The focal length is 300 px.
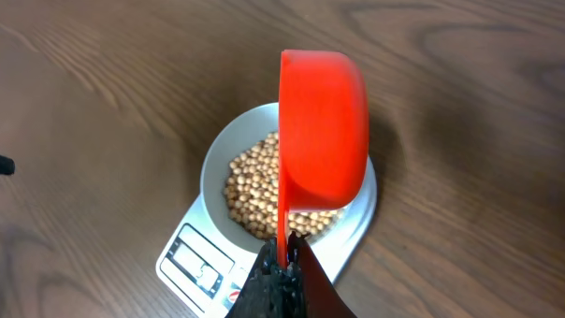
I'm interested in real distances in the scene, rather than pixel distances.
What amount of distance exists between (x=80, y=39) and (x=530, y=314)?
64.1 centimetres

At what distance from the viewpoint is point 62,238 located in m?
0.36

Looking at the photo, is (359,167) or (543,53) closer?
(359,167)

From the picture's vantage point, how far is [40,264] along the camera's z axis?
0.36 m

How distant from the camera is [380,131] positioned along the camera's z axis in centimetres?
30.4

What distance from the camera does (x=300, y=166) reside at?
94 millimetres

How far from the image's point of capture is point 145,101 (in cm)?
39.6

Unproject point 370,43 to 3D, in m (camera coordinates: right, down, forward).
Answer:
(0.098, -0.129, 0.338)

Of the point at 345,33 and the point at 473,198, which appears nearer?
the point at 473,198

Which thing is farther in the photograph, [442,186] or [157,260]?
[157,260]

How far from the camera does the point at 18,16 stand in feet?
1.77

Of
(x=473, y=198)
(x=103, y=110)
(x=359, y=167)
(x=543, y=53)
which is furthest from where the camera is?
(x=103, y=110)

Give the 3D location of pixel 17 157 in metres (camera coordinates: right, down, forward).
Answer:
(-0.382, -0.002, 0.426)

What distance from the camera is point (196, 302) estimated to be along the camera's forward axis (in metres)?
0.28

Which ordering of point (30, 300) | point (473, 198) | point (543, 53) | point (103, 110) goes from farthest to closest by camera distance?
point (103, 110), point (30, 300), point (543, 53), point (473, 198)

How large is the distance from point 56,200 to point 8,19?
1.347 feet

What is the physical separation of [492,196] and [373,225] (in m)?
0.10

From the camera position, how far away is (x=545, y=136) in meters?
0.27

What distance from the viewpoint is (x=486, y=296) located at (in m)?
0.24

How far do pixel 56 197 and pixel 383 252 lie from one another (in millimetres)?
399

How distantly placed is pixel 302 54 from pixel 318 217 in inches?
6.51

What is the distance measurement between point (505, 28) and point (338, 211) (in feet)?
0.84

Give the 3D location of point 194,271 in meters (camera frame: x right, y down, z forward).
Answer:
(-0.085, 0.108, 0.288)
